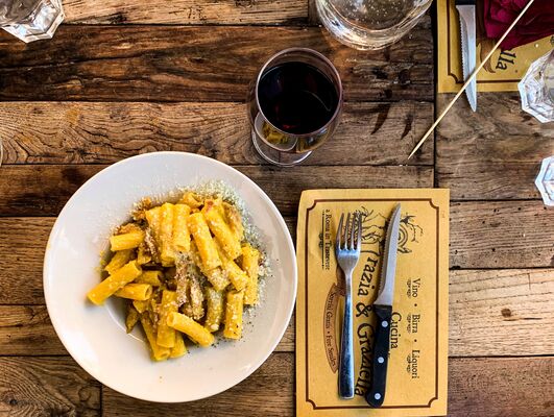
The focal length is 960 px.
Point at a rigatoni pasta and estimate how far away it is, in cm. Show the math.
Location: (183, 272)
Edge pixels: (149, 349), (220, 197)
Span in pixels = sqrt((220 - 149)^2 + (349 - 197)^2) = 168 px
Actual span ≈ 16.9 cm
Depth = focal length * actual span / span in pixels = 960 * 16.9 / 168 = 96.6 cm
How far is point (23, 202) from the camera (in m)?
1.04
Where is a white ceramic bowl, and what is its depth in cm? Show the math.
Location: (109, 319)
Edge pixels: (73, 196), (246, 375)
Span in pixels = sqrt((246 - 73)^2 + (375 - 196)^2) = 249 px
Actual span ≈ 25.4 cm
Depth = focal length * actual span / span in pixels = 960 * 25.4 / 249 = 97.9 cm
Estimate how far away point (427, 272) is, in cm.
105.1
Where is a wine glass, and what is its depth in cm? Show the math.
Location: (293, 105)
Edge pixels: (274, 164), (311, 50)
Span in pixels = sqrt((311 - 274)^2 + (164 - 50)^2) = 120 px
Actual span ≈ 11.8 cm
Depth = focal length * actual span / span in pixels = 960 * 11.8 / 120 = 94.4 cm
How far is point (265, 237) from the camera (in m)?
0.99
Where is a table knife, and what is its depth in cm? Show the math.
Location: (384, 313)
Edge pixels: (376, 407), (399, 204)
Span in pixels = sqrt((399 - 376)^2 + (407 - 204)^2) = 204 px
Actual span ≈ 21.9 cm
Depth = focal length * actual span / span in pixels = 960 * 21.9 / 204 = 103.1 cm
